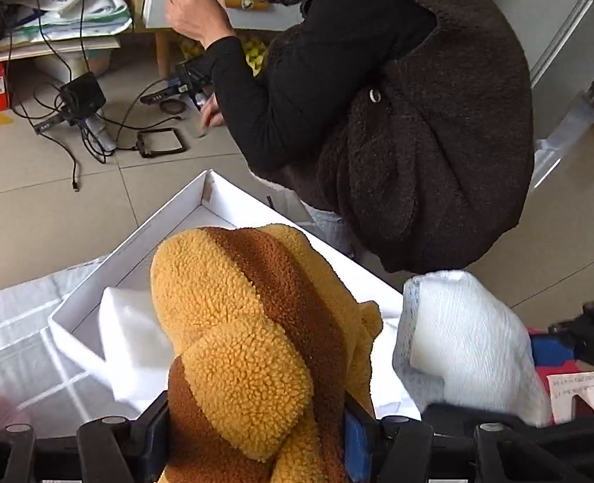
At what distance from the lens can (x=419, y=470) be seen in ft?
0.242

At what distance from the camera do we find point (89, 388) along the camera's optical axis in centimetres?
27.2

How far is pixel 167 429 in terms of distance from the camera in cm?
10.5

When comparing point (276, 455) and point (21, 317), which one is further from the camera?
point (21, 317)

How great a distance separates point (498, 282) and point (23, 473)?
51.31 inches

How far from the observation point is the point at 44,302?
304 millimetres

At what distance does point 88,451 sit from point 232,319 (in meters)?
0.050

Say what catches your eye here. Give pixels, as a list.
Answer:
- white box [118, 264]

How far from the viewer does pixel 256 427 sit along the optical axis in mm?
101

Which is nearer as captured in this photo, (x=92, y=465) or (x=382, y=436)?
(x=92, y=465)

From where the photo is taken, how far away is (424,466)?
0.076 metres

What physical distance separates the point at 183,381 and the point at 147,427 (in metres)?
0.015

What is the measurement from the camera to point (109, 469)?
0.230 feet

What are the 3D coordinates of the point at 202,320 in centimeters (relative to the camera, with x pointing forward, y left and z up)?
(11.4, 2.5, -2.1)

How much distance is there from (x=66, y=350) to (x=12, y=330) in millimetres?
51

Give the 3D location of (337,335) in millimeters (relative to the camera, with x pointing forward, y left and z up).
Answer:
(125, -12, -27)

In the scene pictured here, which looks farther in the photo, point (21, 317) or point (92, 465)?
point (21, 317)

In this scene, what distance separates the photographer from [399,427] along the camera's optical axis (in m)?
0.098
